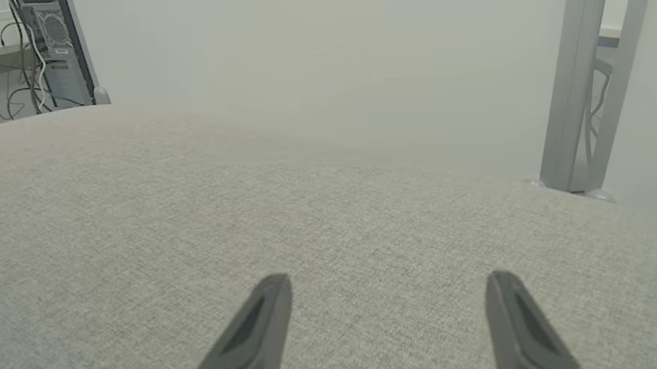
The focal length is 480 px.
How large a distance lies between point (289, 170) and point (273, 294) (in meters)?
0.224

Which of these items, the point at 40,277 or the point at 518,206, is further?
the point at 518,206

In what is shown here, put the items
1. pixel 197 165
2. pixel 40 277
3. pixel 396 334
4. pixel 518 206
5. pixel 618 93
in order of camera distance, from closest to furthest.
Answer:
pixel 396 334, pixel 40 277, pixel 518 206, pixel 197 165, pixel 618 93

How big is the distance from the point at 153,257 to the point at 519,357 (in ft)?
0.605

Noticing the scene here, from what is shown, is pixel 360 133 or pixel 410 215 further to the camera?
pixel 360 133

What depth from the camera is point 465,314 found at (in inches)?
6.64

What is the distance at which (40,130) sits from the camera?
17.87 inches

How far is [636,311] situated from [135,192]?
263 mm

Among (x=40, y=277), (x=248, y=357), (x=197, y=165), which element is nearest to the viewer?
(x=248, y=357)

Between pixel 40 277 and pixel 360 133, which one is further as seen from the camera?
pixel 360 133

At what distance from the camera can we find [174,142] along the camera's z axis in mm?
387

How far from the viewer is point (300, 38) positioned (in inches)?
28.38

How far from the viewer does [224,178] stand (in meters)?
0.307

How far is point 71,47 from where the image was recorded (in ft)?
5.002

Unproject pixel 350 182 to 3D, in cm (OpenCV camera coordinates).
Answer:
(1.3, -0.1, 29.4)

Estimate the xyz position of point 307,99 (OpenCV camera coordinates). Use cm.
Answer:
(-3.0, -12.6, 75.5)

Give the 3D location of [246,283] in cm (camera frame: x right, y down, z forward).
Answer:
(-3.3, 4.0, 19.8)

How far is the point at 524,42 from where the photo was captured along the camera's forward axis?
524mm

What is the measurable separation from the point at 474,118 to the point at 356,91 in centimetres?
17.6

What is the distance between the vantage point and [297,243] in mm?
224

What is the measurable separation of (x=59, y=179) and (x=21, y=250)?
94 mm

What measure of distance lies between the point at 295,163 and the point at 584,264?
195 mm

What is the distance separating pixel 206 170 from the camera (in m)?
0.323
